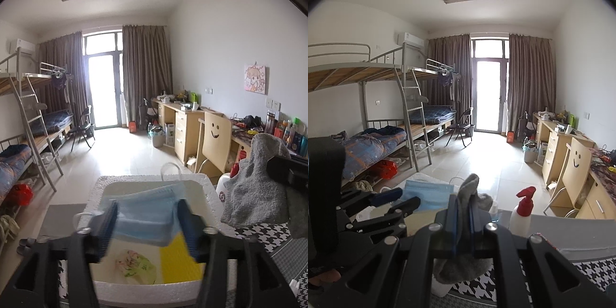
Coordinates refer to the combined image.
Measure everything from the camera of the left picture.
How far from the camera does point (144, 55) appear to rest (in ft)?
9.663

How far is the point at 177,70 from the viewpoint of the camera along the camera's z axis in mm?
2898

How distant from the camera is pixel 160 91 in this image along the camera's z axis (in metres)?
3.446

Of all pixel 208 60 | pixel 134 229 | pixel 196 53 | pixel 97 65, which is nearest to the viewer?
pixel 134 229

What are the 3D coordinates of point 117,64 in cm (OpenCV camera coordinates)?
(-85.9, -222.7, 304.6)

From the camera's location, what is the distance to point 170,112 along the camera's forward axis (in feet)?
8.071

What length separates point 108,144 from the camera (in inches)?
106.96

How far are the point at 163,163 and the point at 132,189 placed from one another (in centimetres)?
189.0

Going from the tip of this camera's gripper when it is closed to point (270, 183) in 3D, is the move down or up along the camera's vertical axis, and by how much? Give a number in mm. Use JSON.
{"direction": "up", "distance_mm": 25}

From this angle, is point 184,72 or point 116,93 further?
point 116,93

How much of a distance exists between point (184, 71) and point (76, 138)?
2735 millimetres

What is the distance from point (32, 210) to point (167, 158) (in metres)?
1.974

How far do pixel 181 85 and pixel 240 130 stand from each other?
2241mm

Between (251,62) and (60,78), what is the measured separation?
286.6 centimetres

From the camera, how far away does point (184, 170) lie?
192.0 cm

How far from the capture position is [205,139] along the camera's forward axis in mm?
1285

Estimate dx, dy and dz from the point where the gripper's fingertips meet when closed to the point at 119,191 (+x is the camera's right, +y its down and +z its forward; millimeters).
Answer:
(-45, 11, 81)

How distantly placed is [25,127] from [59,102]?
2.109m

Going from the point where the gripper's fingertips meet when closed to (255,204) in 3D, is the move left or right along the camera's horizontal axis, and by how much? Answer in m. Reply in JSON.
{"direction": "right", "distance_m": 0.085}

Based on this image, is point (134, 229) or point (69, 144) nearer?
point (134, 229)

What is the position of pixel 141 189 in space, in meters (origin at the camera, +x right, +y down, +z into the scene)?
(-0.019, 0.052, 0.212)

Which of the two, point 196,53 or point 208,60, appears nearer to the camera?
point 208,60

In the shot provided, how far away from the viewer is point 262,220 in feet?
0.256

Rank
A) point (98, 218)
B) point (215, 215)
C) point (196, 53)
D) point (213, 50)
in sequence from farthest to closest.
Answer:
point (196, 53) → point (213, 50) → point (215, 215) → point (98, 218)

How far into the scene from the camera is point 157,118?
299.6 cm

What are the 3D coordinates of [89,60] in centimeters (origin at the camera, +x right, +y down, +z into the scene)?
(-155.1, -236.6, 279.8)

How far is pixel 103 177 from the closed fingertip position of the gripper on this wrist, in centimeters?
11.3
